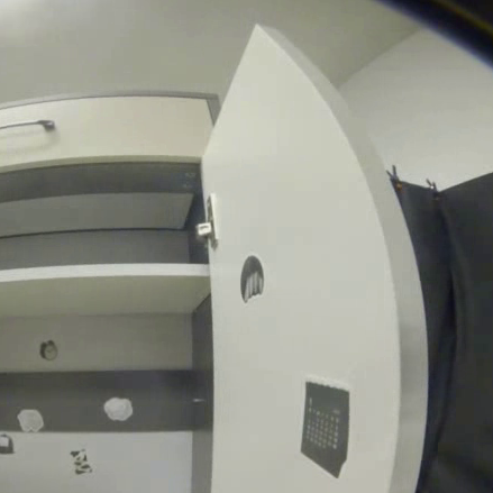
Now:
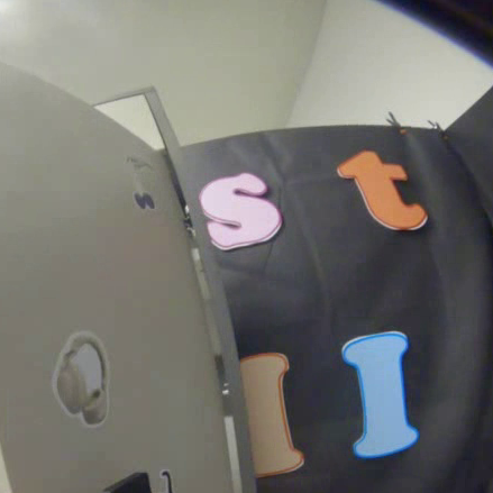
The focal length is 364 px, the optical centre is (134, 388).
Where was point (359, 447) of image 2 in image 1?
hidden
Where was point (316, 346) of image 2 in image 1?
hidden
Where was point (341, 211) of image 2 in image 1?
hidden
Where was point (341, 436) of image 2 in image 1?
hidden
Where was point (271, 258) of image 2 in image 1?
hidden
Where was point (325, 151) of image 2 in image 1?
hidden
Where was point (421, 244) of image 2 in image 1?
hidden
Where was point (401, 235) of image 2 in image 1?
hidden
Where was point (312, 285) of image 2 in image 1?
hidden
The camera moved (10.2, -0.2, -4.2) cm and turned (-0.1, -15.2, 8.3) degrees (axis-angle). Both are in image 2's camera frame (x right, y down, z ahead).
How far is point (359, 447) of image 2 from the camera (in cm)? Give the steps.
In image 1: hidden, so can't triangulate
Estimated depth ~ 67.0 cm
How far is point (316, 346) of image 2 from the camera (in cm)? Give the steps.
In image 1: hidden, so can't triangulate
Estimated depth ~ 71.7 cm
